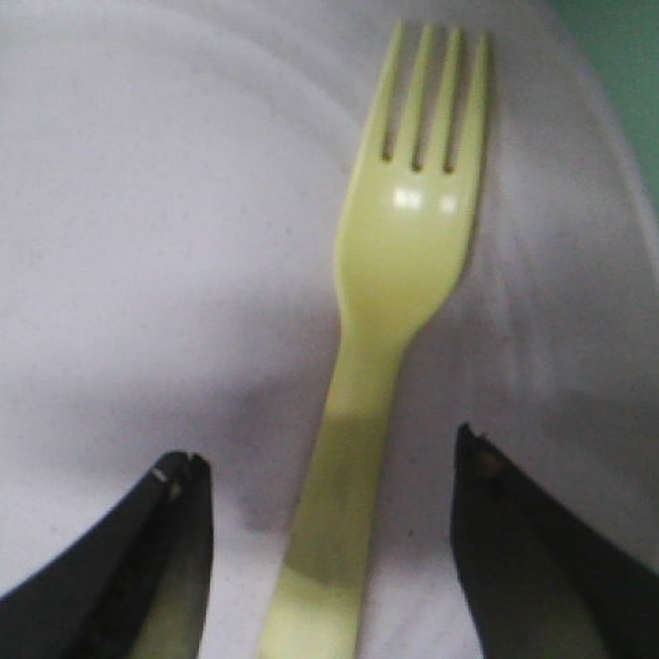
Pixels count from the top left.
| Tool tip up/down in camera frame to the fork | up |
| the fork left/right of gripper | right |
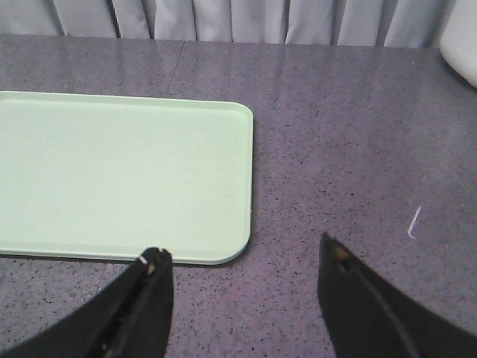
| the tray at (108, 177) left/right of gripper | left |
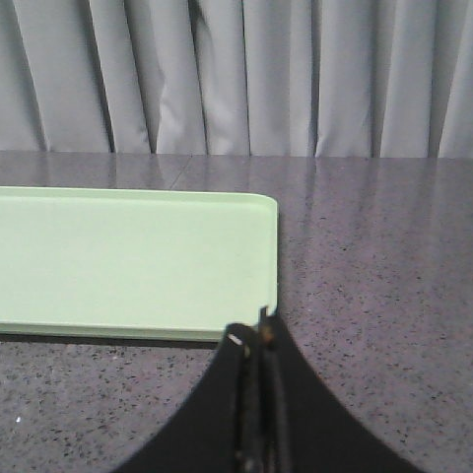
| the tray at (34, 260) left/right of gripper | left |
